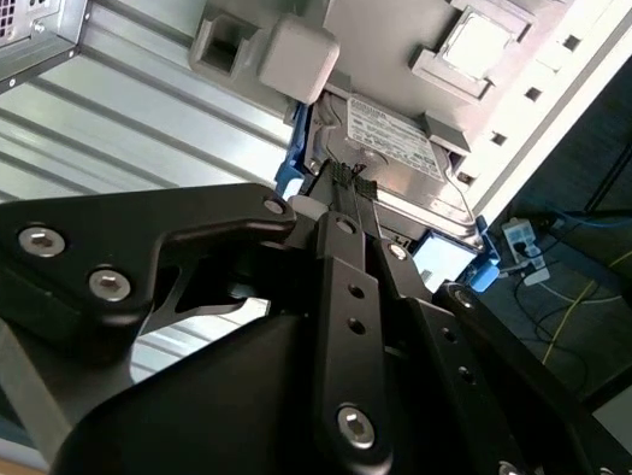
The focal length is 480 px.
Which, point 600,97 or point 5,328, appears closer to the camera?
point 5,328

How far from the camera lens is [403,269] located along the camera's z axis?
123mm

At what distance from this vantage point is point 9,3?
25.7 centimetres

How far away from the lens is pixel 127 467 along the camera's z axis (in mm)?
54

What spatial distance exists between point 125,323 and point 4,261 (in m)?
0.019

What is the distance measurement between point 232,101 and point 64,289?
12.23 inches

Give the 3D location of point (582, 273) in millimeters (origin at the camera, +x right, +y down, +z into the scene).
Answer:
(768, 102, 1374)

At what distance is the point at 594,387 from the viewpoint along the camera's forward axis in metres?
1.684

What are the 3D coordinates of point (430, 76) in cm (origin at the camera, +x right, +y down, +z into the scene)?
(7.7, -10.9, 32.0)

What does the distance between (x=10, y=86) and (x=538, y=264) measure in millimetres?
1385

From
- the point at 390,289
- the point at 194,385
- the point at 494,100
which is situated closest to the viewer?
the point at 194,385

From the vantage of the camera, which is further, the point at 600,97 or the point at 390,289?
the point at 600,97

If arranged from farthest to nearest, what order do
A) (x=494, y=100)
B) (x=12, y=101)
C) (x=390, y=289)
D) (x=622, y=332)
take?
(x=622, y=332) > (x=12, y=101) > (x=494, y=100) > (x=390, y=289)

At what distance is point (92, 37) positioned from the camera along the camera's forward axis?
33.4 centimetres

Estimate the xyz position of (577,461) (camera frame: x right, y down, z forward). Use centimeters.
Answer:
(4.5, 3.9, 8.3)

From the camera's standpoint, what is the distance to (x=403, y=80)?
0.332 metres

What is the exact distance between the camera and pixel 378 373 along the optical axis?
77 mm

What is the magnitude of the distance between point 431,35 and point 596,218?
115.1cm

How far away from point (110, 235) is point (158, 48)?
30.0cm

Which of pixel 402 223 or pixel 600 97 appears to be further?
pixel 600 97

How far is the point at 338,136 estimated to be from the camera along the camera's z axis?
251 mm

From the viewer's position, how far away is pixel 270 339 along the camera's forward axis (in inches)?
3.28
